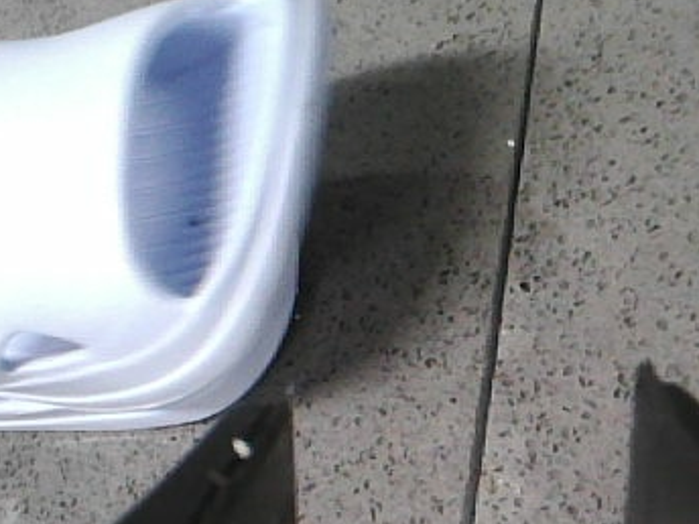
Operator: What's the camera's distance to pixel (401, 395) in inches?
Robot: 10.6 inches
Operator: Looking at this photo, what's the depth of pixel (663, 102) in inches?
Robot: 10.1 inches
Operator: What's the camera depth reading for pixel (637, 311) in inches?
Robot: 9.4 inches
Operator: Now find how far pixel (401, 395) is from pixel (374, 419). Give it in inches.
Robot: 0.4 inches
Operator: How far away from the viewer does pixel (374, 419) sit in inches?
Robot: 10.7 inches
Operator: Estimate the distance between the camera and pixel (350, 488). Give it in inches.
Robot: 10.5 inches
Operator: Would you say pixel (506, 397) sits under 6.4 inches away from the camera? Reply YES or NO.
Robot: NO
